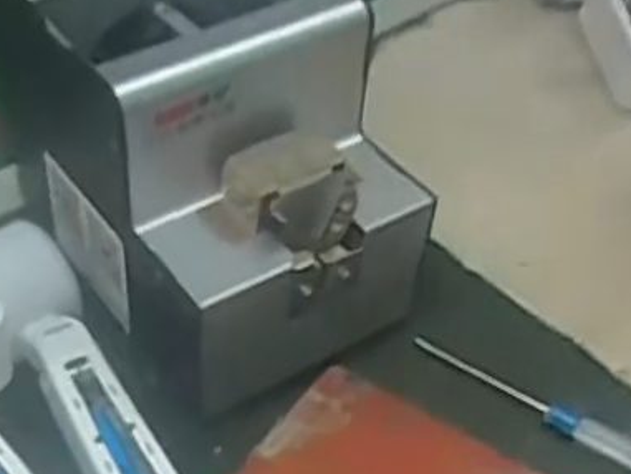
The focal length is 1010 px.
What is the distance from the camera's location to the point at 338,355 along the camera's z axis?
0.48 meters

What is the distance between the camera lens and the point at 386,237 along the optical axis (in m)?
0.44

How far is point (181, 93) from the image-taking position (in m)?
0.40

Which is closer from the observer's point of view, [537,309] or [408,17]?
[537,309]

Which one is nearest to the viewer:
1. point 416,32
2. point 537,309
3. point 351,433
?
point 351,433

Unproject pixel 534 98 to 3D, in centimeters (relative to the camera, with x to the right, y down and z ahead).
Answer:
(13.6, -8.6, 65.4)

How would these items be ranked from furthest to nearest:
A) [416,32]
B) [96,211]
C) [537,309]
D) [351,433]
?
[416,32]
[537,309]
[96,211]
[351,433]

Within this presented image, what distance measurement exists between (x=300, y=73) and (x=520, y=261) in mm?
172

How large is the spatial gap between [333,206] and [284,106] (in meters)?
0.05

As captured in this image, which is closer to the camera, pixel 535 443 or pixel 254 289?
pixel 254 289

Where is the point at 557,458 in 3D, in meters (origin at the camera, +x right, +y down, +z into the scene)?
(0.106, 0.097, 0.450)

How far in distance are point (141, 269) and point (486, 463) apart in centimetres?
16.1

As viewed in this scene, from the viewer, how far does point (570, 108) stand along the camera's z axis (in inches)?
25.95

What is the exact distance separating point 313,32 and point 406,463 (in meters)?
0.18

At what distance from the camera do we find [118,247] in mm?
445

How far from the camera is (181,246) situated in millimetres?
420

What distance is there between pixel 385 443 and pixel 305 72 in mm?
163

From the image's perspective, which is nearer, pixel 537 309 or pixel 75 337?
pixel 75 337

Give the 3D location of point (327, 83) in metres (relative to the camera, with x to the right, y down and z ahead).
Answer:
(0.005, -0.069, 0.460)

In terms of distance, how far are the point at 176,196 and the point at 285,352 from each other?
8.4 cm

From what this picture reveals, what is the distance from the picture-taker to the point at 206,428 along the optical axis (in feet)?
1.45

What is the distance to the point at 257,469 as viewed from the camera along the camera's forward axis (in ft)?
1.27

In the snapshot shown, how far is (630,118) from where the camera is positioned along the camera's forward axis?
25.73 inches
